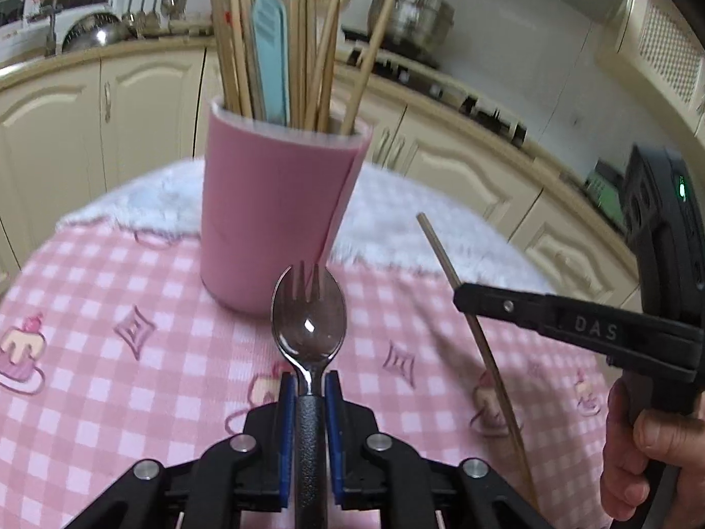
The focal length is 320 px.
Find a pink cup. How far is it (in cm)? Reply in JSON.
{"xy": [277, 193], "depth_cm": 12.7}
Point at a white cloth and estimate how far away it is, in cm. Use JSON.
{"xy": [381, 234], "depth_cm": 27.3}
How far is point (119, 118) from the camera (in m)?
0.790
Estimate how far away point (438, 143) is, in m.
0.678
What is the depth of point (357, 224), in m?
0.273
